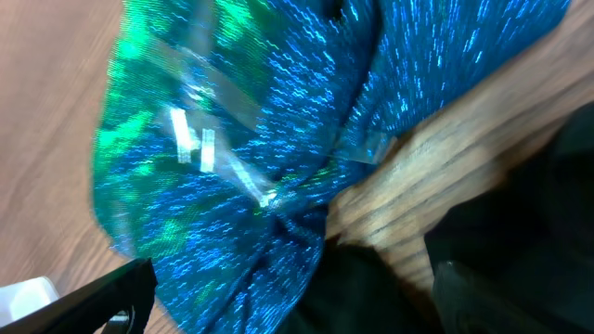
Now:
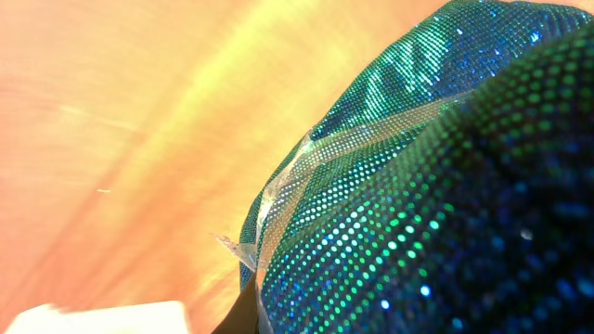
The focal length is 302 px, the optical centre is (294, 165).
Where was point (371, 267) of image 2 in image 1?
moved
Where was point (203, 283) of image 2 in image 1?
[69, 250]
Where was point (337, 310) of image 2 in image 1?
moved
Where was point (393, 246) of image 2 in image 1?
moved
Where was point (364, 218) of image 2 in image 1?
moved
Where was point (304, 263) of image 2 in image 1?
moved
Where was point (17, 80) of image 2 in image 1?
out of view
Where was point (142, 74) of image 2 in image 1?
out of view
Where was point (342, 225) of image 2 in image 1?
moved
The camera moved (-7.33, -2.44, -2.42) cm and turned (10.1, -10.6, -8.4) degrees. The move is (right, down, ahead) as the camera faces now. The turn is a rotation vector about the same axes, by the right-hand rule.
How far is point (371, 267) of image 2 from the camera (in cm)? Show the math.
In image 1: it moved, so can't triangulate
Estimated depth ≈ 5.3 cm
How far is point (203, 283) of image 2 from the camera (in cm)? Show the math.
In image 1: (69, 250)
Lens distortion: small
With the camera's turn undone = (69, 250) rotated by (-10.1, 10.6, 8.4) degrees = (124, 268)
Shift in x = 124 - 203 = -79 px
Pixels from centre = 124 - 294 = -170 px
Depth = (focal length * move right - pixels from centre * move ahead) / shift = (302 * (-7.33) - (-170) * (-2.42)) / (-79) = (-2213.66 - 411.4) / (-79) = -2625.06 / (-79) = 33.2 cm
